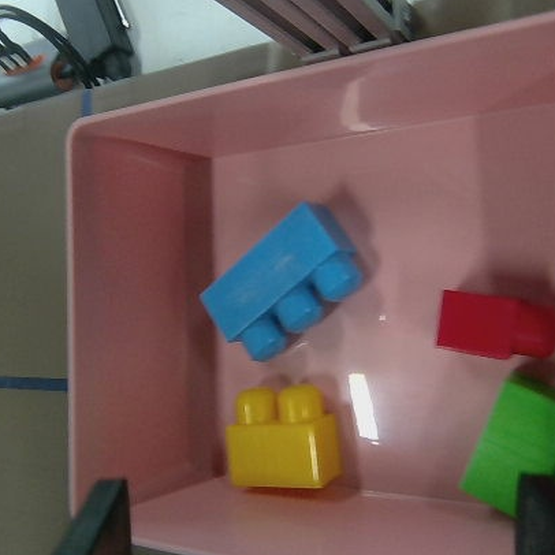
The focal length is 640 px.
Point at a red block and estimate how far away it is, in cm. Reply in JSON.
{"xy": [485, 326], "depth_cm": 33.4}
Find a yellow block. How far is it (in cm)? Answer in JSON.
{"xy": [289, 451], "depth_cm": 38.8}
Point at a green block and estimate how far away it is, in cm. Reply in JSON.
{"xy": [540, 432], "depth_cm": 31.3}
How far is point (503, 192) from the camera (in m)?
0.35
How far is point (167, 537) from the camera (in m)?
0.35
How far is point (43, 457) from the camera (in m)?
0.54
